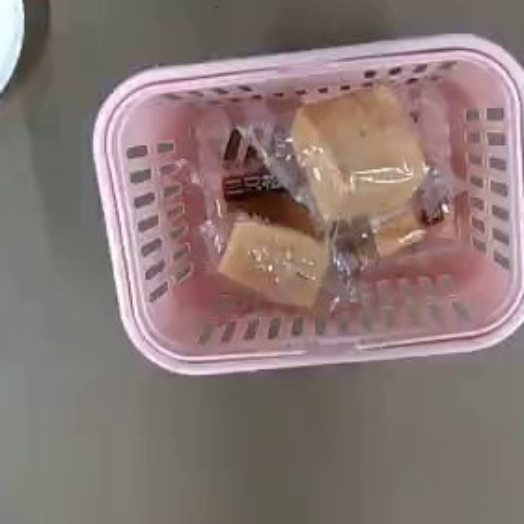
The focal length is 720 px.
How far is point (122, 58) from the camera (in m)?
0.59
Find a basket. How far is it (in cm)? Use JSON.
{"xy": [319, 332], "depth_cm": 51.1}
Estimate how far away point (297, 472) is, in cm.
66.7
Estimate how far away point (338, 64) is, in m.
0.44
